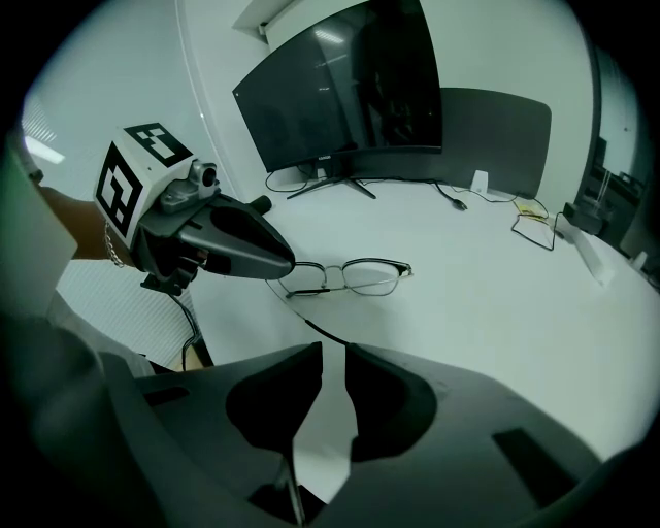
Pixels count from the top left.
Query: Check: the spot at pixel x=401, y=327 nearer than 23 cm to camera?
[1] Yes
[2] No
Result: [1]
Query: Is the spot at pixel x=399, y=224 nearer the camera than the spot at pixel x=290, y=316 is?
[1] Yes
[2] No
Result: [2]
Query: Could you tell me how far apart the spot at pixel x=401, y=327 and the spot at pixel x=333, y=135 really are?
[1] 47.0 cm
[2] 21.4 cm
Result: [1]
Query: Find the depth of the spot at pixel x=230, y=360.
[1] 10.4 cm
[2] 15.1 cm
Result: [2]
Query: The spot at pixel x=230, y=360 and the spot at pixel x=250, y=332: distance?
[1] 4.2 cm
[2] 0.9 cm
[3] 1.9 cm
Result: [1]
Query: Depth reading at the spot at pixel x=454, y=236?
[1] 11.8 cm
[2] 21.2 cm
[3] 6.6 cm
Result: [2]
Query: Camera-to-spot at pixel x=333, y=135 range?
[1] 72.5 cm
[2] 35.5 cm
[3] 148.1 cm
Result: [2]
